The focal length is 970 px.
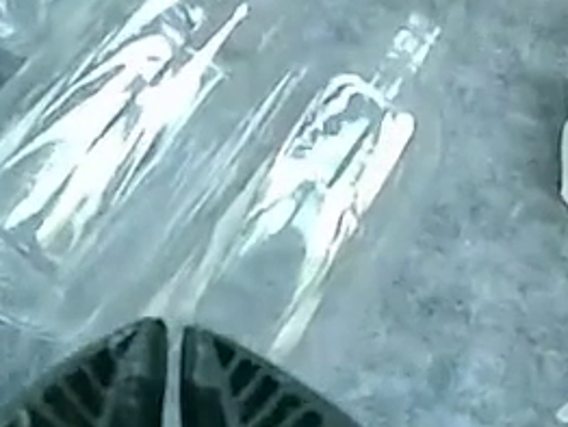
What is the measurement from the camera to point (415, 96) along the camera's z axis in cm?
23.4

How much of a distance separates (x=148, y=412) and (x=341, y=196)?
10.7 cm

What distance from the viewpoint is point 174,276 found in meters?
0.202

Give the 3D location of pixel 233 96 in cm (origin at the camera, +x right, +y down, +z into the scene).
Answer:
(-1.2, -2.7, 22.1)

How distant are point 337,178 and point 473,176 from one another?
32mm

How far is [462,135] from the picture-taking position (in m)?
0.231

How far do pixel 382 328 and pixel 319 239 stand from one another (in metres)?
0.023

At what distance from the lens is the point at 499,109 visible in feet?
0.774

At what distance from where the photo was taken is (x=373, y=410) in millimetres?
197

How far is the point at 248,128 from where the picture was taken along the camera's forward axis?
220 millimetres

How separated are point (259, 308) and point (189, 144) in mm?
39

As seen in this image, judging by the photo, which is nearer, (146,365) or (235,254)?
(146,365)

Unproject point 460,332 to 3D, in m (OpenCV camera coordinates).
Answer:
(0.037, 0.025, 0.208)

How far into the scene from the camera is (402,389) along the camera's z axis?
0.656 ft

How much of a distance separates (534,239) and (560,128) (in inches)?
1.24

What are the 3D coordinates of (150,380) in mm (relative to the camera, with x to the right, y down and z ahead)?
(-16, 20, 120)

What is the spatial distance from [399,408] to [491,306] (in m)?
0.031

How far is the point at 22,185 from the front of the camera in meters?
0.201

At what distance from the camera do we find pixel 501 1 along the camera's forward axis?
0.252 m
